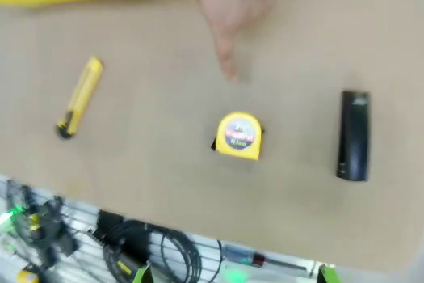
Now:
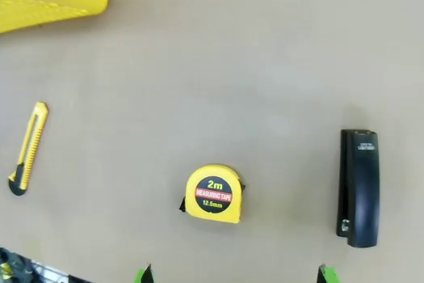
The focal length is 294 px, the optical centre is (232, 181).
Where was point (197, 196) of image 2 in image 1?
[226, 136]
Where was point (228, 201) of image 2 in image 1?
[251, 141]
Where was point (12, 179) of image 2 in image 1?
[60, 124]
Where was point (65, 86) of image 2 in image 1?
[118, 48]
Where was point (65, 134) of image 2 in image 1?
[116, 86]
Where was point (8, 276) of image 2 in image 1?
[35, 227]
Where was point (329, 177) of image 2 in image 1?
[331, 128]
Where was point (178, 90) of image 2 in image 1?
[215, 54]
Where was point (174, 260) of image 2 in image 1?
[202, 193]
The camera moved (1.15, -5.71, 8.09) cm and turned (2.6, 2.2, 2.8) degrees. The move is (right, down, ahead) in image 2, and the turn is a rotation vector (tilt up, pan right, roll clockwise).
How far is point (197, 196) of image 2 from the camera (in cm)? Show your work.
Same point in image 1: (226, 136)
Lens distortion: small
Corrected for the turn = (226, 136) rotated by (-2.6, -2.2, -2.8) degrees = (213, 150)
Disparity in y = 150 - 196 = -46 px
Pixels from centre = 150 - 181 = -31 px
Depth = (focal length × move down - pixels from centre × move ahead) / disparity = (294 × (-5.71) - (-31) × 8.09) / (-46) = (-1678.74 - (-250.79)) / (-46) = -1427.95 / (-46) = 31.0 cm
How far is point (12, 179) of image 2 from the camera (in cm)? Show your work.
Same point in image 1: (60, 124)
Lens distortion: too large to triangulate
Estimated depth ≈ 33.7 cm
